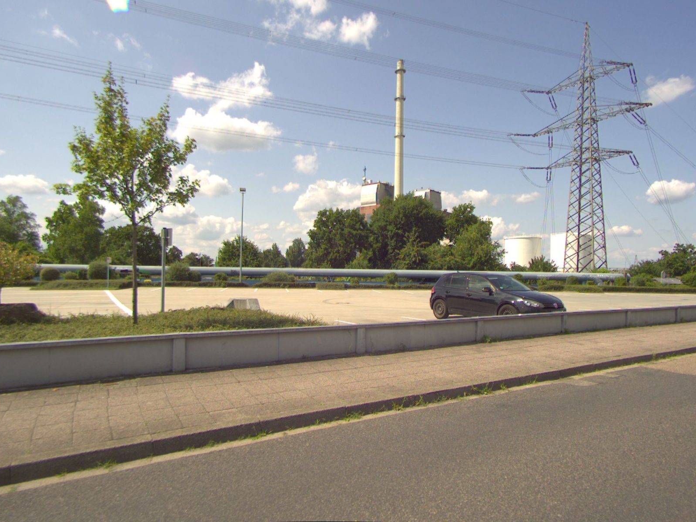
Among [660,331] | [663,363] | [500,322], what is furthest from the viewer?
[660,331]

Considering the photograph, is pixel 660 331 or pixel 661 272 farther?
pixel 661 272

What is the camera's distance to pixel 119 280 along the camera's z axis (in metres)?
28.1

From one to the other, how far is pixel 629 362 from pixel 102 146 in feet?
30.6

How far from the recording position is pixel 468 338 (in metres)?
7.96

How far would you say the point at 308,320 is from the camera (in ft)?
22.7

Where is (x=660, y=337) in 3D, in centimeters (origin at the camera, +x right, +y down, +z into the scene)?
(663, 156, 938)

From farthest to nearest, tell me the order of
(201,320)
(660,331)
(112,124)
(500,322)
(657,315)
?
(657,315)
(660,331)
(500,322)
(112,124)
(201,320)

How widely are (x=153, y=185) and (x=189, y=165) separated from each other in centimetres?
86

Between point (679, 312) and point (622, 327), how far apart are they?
5.39 m

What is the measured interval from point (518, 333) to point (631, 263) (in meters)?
74.1

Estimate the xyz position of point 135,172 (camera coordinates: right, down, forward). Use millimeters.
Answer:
(-3325, -1333, 6563)

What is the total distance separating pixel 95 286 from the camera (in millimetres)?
22462

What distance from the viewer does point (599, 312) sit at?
11705mm

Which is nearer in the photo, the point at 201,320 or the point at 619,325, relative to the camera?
the point at 201,320

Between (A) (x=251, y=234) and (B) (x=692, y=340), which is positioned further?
(A) (x=251, y=234)

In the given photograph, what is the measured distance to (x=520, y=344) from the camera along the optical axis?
25.7 ft

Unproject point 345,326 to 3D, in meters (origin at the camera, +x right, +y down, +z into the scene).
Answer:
(-0.05, 1.07, 7.25)

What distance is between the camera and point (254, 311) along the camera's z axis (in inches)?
277

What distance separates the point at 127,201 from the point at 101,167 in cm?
66

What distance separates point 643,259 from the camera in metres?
69.7

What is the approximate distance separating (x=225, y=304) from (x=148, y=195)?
2253 millimetres

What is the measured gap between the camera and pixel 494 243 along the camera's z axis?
55896mm
